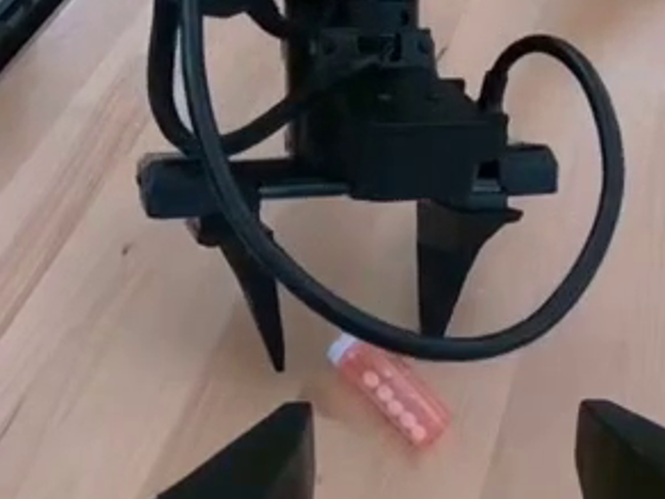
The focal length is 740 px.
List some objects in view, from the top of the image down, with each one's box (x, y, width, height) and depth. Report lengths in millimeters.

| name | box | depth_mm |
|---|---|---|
| black metal stand | [137, 144, 421, 227] | 342 |
| red tube | [328, 335, 123, 114] | 357 |

